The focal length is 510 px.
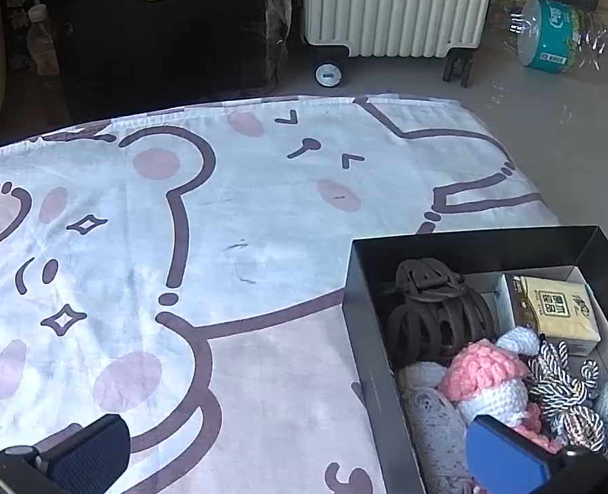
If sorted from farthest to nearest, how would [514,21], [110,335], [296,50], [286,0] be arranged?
[514,21]
[296,50]
[286,0]
[110,335]

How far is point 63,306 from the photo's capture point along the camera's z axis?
353 millimetres

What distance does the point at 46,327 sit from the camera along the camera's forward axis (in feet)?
1.11

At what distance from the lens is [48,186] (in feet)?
1.47

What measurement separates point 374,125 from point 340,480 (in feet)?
1.20

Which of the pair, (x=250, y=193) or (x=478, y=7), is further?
(x=478, y=7)

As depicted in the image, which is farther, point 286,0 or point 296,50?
point 296,50

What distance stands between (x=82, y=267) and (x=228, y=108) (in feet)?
0.76

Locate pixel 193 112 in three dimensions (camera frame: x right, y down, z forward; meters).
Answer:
(-0.114, -0.143, 0.513)

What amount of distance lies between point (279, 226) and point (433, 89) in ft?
2.13

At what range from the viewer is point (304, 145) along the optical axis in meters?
0.49

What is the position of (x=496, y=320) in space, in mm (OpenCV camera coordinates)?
(143, 52, 356)

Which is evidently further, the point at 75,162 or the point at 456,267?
the point at 75,162

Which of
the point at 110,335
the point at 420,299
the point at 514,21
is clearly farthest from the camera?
the point at 514,21

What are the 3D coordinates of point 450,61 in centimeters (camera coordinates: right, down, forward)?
(28.7, -37.1, 93.0)

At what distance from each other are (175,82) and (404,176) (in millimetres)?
484

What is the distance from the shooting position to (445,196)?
45.2 centimetres

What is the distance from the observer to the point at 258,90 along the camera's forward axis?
85.6cm

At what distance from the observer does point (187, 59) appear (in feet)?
2.52

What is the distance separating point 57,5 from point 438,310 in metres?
0.73

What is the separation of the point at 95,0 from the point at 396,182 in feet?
1.84

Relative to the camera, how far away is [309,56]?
2.989 ft

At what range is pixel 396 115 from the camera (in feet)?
1.75
